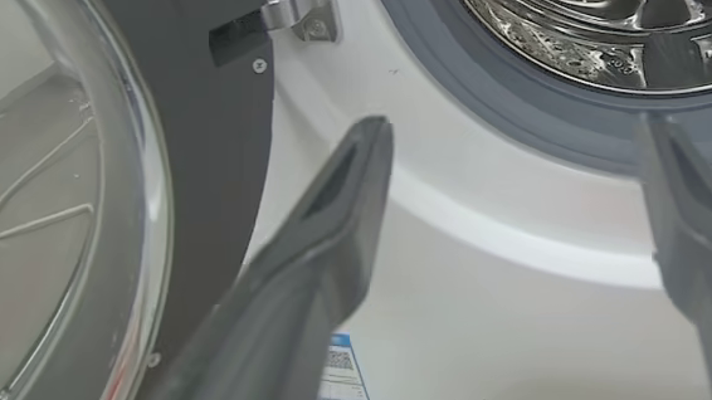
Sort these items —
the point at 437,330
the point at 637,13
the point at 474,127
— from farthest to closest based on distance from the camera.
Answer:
the point at 637,13, the point at 437,330, the point at 474,127

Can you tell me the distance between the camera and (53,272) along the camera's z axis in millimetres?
315

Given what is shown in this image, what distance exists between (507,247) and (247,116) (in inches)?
7.79

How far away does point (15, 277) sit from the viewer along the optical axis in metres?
0.310

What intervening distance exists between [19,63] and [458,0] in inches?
9.42

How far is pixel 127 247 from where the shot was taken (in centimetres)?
25.8

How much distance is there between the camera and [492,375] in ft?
1.751

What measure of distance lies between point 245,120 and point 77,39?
0.143 metres

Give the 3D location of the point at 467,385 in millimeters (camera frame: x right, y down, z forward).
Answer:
(95, 158, 555)

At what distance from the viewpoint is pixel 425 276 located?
1.551 ft

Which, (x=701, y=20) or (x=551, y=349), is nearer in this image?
(x=551, y=349)

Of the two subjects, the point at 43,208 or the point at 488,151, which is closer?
the point at 43,208

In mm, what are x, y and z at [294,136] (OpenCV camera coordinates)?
(-38, -41, 422)

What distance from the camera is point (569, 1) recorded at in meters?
0.691

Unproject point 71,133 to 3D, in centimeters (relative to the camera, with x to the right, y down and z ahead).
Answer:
(-11.0, -2.8, 27.9)

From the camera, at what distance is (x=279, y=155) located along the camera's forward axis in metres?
0.435

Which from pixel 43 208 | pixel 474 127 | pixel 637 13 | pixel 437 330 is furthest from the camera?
pixel 637 13

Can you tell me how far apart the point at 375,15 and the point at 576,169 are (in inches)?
6.34

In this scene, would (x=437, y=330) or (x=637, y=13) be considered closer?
(x=437, y=330)

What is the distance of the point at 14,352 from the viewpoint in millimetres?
316

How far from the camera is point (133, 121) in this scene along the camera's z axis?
8.47 inches

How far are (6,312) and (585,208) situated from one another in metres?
0.311

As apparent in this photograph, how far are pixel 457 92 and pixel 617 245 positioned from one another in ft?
0.526
